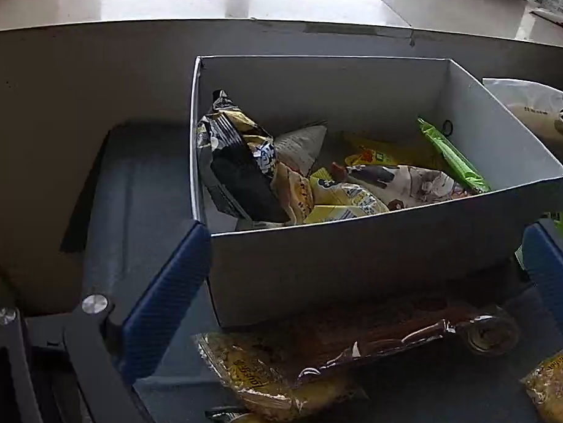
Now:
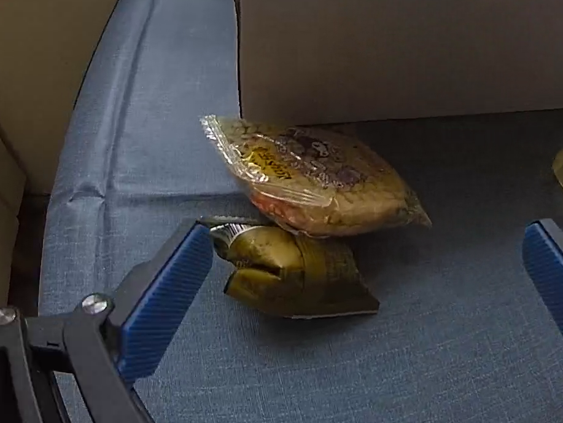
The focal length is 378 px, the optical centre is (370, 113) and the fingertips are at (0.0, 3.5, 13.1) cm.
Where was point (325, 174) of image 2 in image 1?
[286, 379]
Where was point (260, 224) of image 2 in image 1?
[245, 411]
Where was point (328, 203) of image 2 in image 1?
[289, 405]
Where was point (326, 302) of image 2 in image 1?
out of view
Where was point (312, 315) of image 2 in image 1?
out of view
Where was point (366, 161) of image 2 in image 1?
[317, 360]
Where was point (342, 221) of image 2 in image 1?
[300, 411]
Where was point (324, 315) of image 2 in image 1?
out of view
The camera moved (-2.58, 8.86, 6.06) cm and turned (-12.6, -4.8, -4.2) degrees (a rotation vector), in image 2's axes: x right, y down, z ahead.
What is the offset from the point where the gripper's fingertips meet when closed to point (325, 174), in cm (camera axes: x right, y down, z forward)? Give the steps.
Same point in image 1: (286, 379)
Lens distortion: too large to triangulate
Depth by eye ~ 16.1 cm
Right of the camera = (x - centre x) * depth / focal length = (325 - 370) * 16.1 / 378 = -1.9 cm
Down from the camera = (y - centre y) * depth / focal length = (174 - 113) * 16.1 / 378 = 2.6 cm
Offset = (right, down, depth) - fingertips = (-1.9, 2.6, 16.1) - (0.0, 3.5, 13.1) = (-1.9, -0.9, 3.0) cm
Would closing now pinch that exact spot? no
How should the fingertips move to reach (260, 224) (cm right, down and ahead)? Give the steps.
Same point in image 1: (245, 411)
Lens distortion: too large to triangulate
Depth by eye ~ 14.5 cm
Right of the camera ~ -4.5 cm
Down from the camera ~ 4.5 cm
Offset = (right, down, depth) - fingertips = (-4.5, 4.5, 14.5) - (0.0, 3.5, 13.1) = (-4.5, 1.0, 1.4) cm
Would closing now pinch that exact spot? maybe
